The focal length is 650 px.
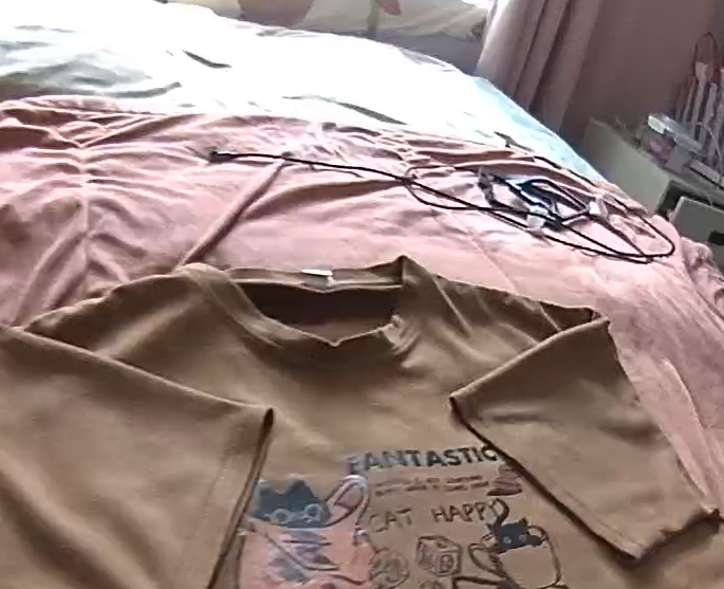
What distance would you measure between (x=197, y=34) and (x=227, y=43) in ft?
0.20

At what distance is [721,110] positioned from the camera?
154.1 cm

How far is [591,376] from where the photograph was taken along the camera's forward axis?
1.721 ft

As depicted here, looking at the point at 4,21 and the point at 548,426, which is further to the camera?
the point at 4,21

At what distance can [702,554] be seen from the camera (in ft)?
1.29

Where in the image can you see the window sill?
(374, 0)

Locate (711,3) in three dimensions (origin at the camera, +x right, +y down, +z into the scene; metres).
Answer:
(1.003, -0.889, 1.543)

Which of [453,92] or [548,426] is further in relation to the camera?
[453,92]

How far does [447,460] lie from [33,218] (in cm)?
38.0

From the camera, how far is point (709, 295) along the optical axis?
0.82 metres

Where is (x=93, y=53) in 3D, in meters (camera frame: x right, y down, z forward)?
(-0.349, -0.352, 0.806)

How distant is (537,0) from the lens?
1.45 m

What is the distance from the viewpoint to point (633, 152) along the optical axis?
1.50 metres

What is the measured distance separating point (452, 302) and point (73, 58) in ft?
1.98

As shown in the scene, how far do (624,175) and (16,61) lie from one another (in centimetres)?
134.5

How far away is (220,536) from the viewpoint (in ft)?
1.03

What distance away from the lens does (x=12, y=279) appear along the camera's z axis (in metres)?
0.45

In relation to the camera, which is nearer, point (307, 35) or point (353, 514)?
point (353, 514)
